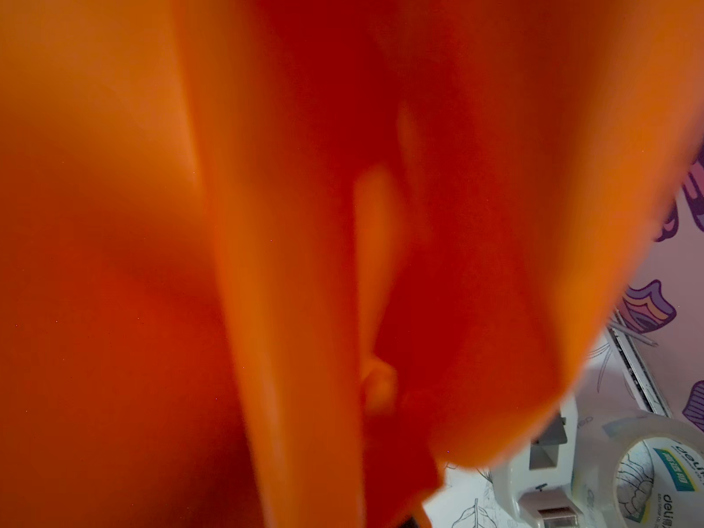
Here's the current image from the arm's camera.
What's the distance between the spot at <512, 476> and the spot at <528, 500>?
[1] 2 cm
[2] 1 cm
1
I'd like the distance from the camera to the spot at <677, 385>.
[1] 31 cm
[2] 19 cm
1
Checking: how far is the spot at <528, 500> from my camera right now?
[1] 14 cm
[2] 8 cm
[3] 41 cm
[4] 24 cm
4
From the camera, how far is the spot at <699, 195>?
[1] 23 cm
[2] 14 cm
1
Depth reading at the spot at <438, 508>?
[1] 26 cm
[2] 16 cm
1
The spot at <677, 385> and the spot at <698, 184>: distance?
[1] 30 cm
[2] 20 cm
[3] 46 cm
2
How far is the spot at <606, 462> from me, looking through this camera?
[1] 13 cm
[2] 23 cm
2
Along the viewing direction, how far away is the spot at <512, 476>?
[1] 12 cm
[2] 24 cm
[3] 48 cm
2
